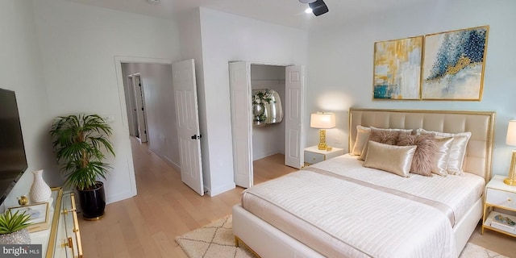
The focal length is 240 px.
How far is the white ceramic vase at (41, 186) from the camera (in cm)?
165.3
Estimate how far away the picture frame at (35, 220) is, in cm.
144.1
